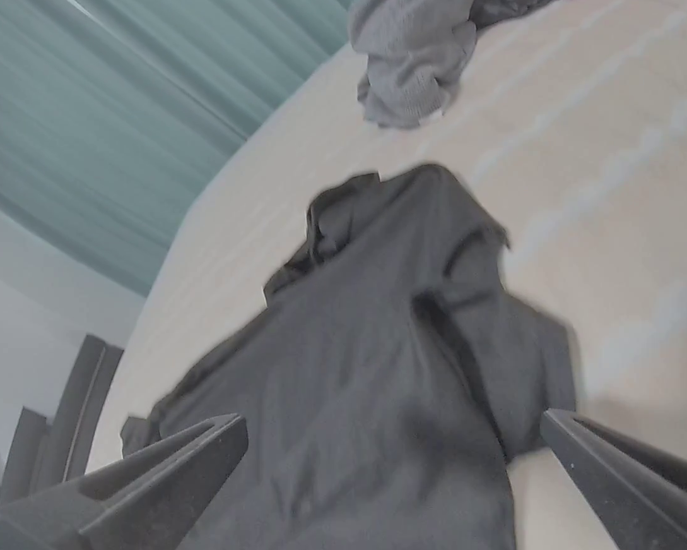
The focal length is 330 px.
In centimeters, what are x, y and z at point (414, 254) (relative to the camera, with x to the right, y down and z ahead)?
(4.6, -1.3, 20.8)

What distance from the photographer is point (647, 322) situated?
97 millimetres

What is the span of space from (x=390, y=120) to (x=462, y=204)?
0.176m

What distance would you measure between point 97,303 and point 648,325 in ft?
9.414

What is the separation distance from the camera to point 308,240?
28.3 centimetres

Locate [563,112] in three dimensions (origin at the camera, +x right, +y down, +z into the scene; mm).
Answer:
(147, -110, 175)

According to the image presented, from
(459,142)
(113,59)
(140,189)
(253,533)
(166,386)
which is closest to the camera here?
(253,533)

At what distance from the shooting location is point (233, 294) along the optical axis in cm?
43.3

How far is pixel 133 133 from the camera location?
1.522 m

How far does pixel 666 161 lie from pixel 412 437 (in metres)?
0.191

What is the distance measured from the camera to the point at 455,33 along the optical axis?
12.06 inches

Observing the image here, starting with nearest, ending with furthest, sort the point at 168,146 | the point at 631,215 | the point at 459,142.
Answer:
the point at 631,215 < the point at 459,142 < the point at 168,146

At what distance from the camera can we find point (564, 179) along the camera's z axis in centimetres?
15.6

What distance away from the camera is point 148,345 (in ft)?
2.306

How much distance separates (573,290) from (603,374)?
4.1cm

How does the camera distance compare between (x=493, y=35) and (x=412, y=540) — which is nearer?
(x=412, y=540)

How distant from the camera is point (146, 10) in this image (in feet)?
3.566

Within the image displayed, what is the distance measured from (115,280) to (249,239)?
246.7 cm

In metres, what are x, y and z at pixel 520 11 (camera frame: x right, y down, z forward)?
(0.195, -0.303, 0.272)

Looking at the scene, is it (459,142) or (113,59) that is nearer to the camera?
(459,142)

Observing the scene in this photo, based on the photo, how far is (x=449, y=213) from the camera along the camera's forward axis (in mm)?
190

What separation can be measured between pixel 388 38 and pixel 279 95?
1371mm

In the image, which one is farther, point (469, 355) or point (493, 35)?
point (493, 35)
